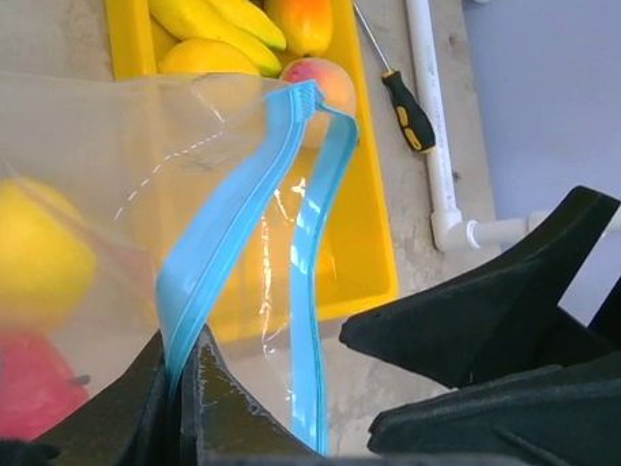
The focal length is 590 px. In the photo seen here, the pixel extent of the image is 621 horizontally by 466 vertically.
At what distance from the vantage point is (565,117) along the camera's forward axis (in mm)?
839

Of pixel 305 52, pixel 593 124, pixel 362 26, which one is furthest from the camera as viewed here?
pixel 593 124

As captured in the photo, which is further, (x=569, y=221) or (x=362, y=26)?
(x=362, y=26)

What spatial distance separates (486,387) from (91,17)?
387 millimetres

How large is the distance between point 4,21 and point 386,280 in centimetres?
37.3

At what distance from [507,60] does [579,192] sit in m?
0.687

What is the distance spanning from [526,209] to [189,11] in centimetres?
59.1

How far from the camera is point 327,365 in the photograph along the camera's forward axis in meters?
0.557

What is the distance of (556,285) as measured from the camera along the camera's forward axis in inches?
10.17

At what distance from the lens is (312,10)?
0.534 meters

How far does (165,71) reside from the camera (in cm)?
42.7

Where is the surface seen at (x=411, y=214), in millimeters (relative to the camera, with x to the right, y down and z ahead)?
(112, -21, 697)

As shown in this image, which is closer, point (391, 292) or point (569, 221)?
point (569, 221)

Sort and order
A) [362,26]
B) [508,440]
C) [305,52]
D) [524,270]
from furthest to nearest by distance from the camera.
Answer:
1. [362,26]
2. [305,52]
3. [524,270]
4. [508,440]

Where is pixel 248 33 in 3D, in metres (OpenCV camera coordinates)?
(-0.053, -0.168, 0.491)

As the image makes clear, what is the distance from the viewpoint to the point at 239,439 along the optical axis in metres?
0.078

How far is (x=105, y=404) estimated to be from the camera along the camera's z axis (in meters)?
0.087

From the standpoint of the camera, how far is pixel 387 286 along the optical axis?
1.775 feet

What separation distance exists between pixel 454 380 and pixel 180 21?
0.340 m

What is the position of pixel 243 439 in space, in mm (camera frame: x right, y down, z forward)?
(-9, 28, 78)

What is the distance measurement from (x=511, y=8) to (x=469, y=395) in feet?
2.748

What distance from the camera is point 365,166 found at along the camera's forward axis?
55.2 cm

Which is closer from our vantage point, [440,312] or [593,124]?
[440,312]
